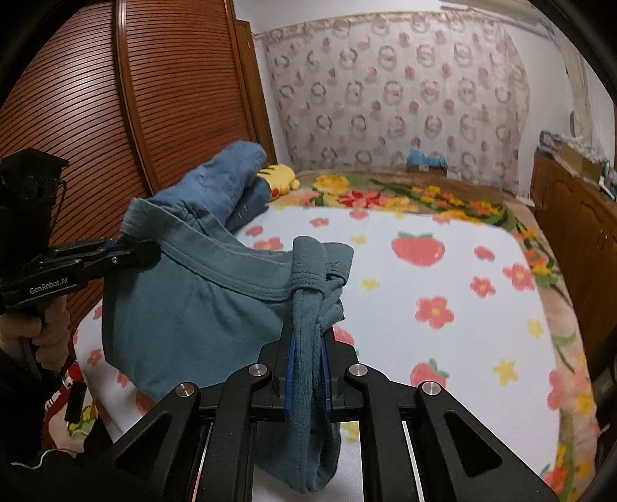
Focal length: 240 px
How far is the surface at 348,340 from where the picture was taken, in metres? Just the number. 0.215
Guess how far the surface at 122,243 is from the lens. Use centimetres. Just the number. 15.5
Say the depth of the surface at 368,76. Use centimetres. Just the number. 143.6
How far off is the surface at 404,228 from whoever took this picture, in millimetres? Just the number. 357
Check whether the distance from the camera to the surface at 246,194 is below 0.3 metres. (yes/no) No
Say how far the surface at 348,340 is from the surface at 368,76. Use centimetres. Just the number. 198.0
